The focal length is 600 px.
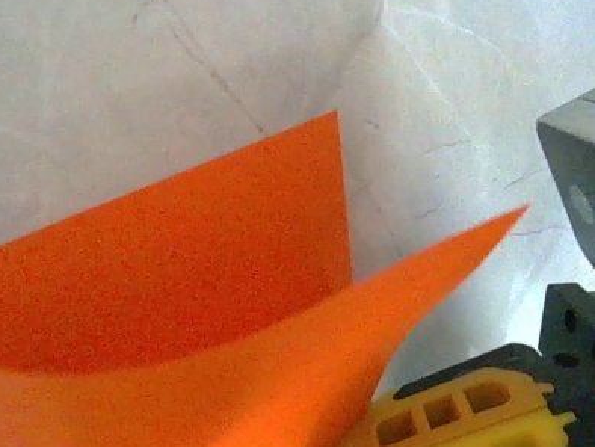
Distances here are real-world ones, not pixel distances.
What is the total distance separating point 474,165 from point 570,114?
48mm

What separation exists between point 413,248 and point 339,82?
0.055 meters

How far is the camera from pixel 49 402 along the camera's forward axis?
8.2 cm

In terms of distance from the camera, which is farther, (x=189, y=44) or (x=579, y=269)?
(x=579, y=269)

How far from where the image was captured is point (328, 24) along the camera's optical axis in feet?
0.387

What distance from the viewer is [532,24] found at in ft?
0.607

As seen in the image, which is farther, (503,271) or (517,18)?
(503,271)

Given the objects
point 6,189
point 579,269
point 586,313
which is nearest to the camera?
point 6,189

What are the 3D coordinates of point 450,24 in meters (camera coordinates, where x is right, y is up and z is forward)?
(0.038, 0.049, 0.151)

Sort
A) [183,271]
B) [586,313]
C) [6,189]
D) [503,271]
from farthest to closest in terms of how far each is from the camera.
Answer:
[503,271] → [586,313] → [183,271] → [6,189]

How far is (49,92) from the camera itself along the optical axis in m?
0.079

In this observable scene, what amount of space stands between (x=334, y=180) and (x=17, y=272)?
0.226ft

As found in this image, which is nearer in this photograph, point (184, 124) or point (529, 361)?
point (184, 124)

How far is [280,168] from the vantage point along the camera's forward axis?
11.5cm

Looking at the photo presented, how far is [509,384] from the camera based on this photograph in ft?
0.471

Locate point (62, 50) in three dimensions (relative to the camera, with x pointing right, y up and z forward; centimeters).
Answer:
(-3.2, 2.3, 8.0)

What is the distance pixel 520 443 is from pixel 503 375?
22 mm

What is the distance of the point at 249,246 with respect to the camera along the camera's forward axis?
0.113 metres

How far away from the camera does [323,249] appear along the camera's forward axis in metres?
0.130

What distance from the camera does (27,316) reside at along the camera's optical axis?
82 millimetres

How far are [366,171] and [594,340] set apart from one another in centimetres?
7.6

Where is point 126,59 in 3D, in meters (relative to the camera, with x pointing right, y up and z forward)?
(-0.025, 0.024, 0.087)

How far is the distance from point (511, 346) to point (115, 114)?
0.391 ft
